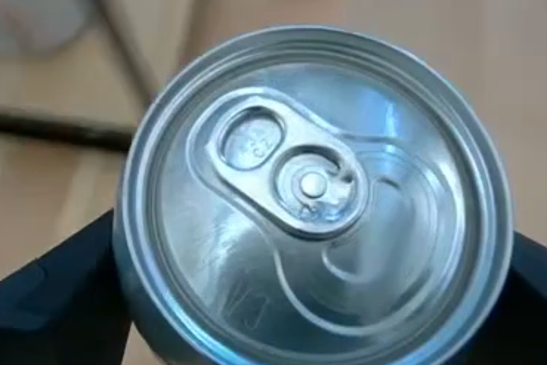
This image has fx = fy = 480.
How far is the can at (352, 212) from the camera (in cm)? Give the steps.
Physical span: about 6.1 cm
Endpoints: (116, 212), (510, 212)
Span in pixels = 510 - 116 = 394 px
Distance from the camera = focal length * physical span / span in pixels = 480 * 6.1 / 394 = 7.4 cm
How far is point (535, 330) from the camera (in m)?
0.063
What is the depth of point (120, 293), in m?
0.084
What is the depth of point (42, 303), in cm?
6.2
